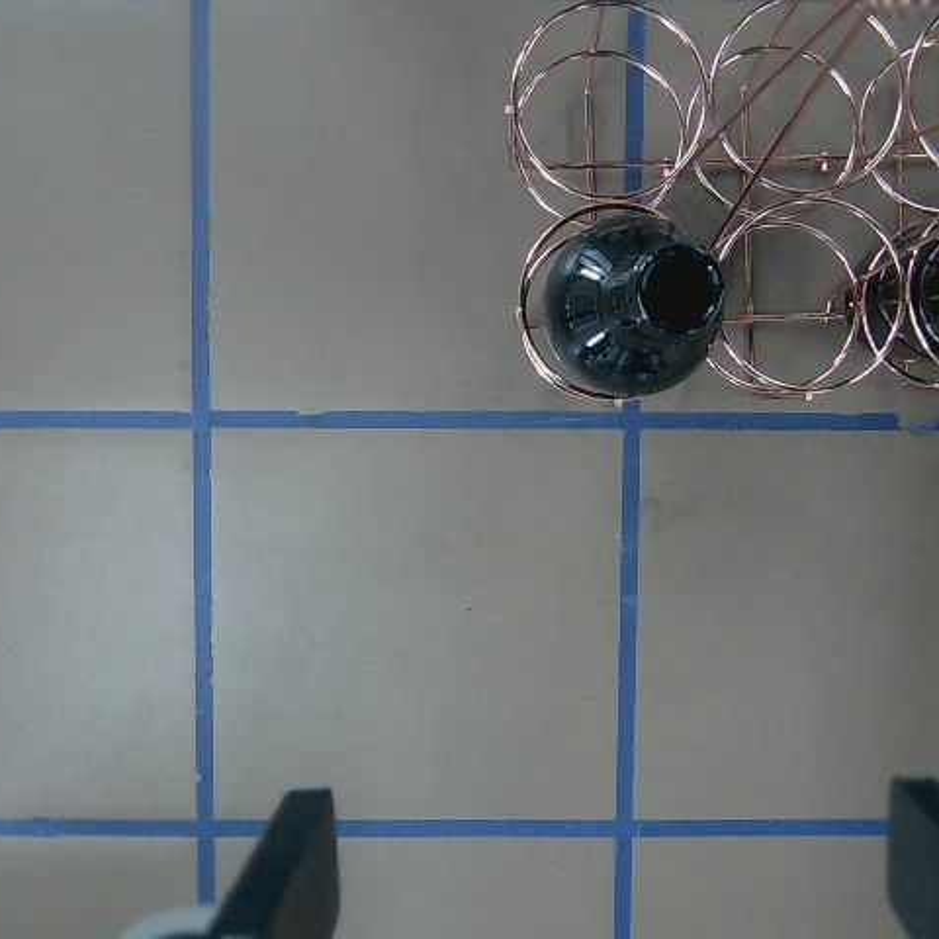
> the bottle at pixel <632, 294> less than 8.7 centimetres from the end effector fingertips
Write 1 for yes and 0 for no.
0
